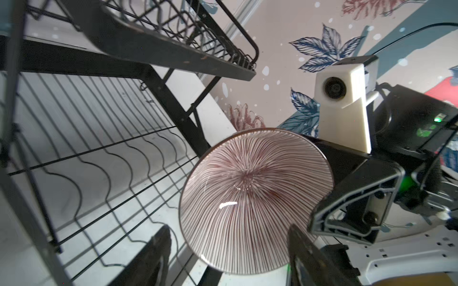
What distance separates the pink-lined bowl at (x=253, y=198) from the camera (centimeters)?
About 15.2 centimeters
You're trying to reach the pink-lined bowl at (x=253, y=198). Move left or right?
Right
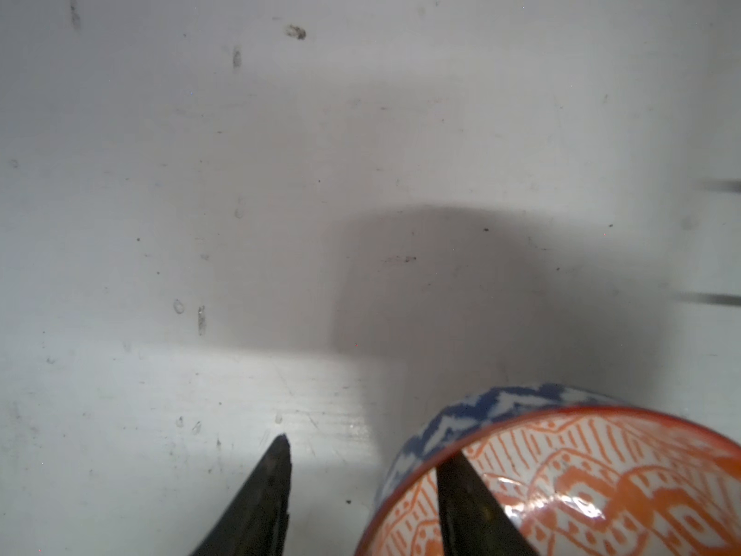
What distance separates the orange-patterned bowl at (x=591, y=485) from the camera (centimeters)?
About 11.5 centimeters
You're trying to reach the orange-patterned bowl at (x=591, y=485). Move left or right?
Right
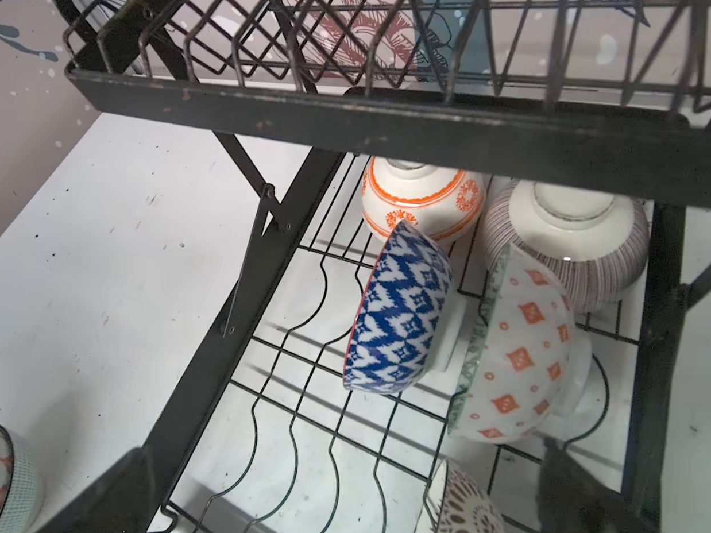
What distance separates the blue zigzag bowl at (x=398, y=312) from the camera (centimeters)?
About 21.9 centimeters
You're trying to reach the orange-banded bowl at (x=423, y=198). Move left or right?
Right
